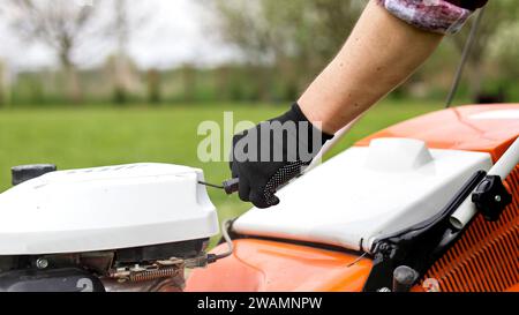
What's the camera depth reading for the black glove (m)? 1.46 meters
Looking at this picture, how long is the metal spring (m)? 0.06 meters
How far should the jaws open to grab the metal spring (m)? 0.01 meters
